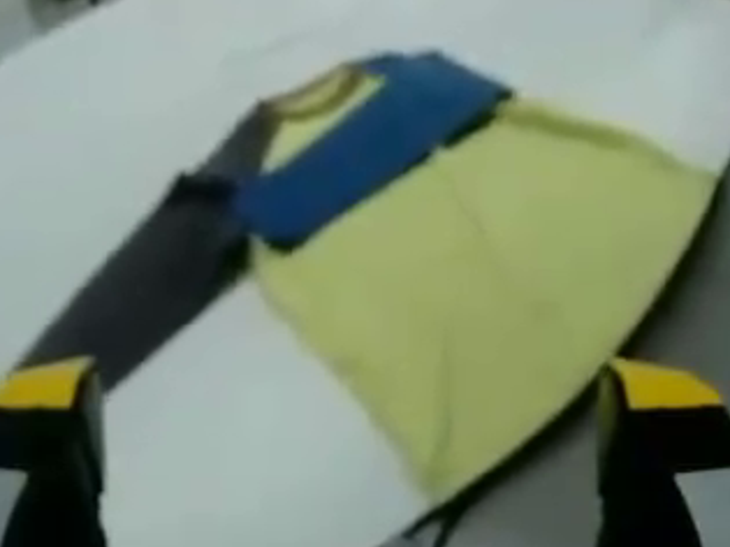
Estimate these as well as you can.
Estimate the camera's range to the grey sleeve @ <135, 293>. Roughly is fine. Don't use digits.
Forty centimetres
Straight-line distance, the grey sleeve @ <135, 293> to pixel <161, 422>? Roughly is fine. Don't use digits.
Thirteen centimetres
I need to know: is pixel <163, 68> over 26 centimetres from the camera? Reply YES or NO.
YES
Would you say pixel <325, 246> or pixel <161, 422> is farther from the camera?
Pixel <325, 246>
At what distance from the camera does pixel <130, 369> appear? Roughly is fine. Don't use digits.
Thirty-five centimetres
